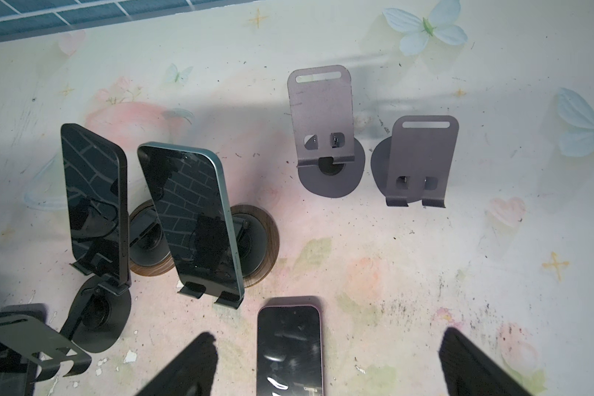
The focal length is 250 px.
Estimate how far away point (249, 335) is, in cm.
28.3
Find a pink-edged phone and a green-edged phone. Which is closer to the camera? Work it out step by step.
Pink-edged phone: pixel (289, 355), depth ≈ 26.4 cm
Green-edged phone: pixel (191, 218), depth ≈ 21.5 cm
Comparison: 21.5 < 26.4
Answer: green-edged phone
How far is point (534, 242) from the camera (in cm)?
26.9
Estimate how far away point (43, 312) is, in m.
0.322
